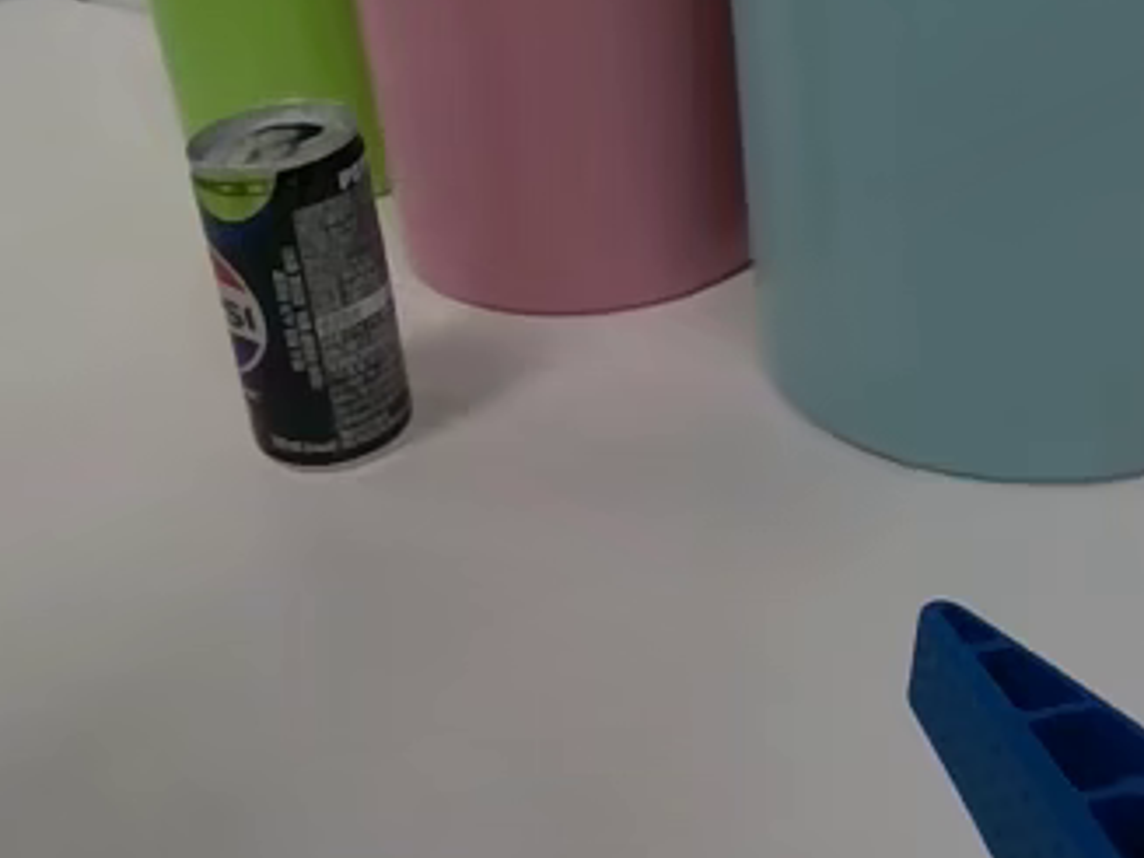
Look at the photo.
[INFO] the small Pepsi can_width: 0.050 metres
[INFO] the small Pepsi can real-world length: 0.110 metres
